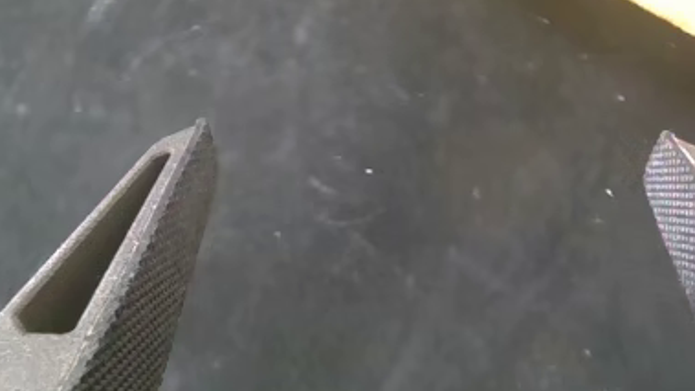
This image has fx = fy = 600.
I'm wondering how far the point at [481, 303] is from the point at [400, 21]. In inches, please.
about 5 inches
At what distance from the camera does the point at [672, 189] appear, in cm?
about 12 centimeters
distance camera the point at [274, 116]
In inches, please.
about 12 inches
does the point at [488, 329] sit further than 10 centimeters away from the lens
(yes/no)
yes
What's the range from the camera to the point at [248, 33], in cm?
about 30 centimeters
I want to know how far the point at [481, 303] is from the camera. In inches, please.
about 10 inches
